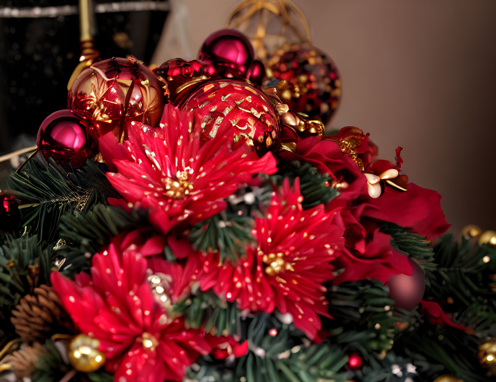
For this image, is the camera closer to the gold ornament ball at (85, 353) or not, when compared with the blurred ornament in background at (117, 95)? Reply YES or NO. YES
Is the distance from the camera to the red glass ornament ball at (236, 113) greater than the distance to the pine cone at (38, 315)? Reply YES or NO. YES
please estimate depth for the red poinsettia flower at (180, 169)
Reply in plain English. It's roughly 38.5 cm from the lens.
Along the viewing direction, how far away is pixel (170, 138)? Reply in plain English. Pixel (170, 138) sits about 39.2 cm away.
